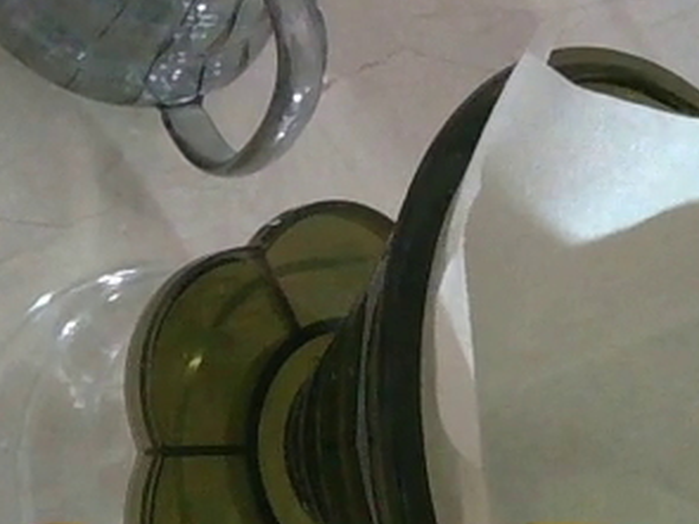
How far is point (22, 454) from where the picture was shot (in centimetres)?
24.1

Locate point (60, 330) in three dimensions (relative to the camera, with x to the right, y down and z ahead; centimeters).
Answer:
(-8.0, 1.9, 25.3)

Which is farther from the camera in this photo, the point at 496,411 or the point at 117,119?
the point at 117,119

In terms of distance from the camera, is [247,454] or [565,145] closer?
[565,145]

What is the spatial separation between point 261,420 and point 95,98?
12.6 centimetres

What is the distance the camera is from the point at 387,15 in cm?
35.6

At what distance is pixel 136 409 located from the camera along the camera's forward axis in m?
0.16

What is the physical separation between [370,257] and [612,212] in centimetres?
8.0

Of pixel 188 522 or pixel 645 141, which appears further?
pixel 188 522

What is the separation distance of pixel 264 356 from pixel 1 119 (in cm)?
12.8

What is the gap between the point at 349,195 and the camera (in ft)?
1.07

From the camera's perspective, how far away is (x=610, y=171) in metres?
0.12

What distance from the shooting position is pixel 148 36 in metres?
0.24

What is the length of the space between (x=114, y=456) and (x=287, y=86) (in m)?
0.11

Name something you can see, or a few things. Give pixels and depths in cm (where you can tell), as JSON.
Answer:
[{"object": "coffee filter", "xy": [669, 409]}, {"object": "olive dripper", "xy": [242, 503], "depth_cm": 16.5}]

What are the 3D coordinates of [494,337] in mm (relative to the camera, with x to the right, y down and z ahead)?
(17, 9, 110)

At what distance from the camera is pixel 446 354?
0.10m

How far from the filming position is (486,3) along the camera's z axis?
1.293 feet
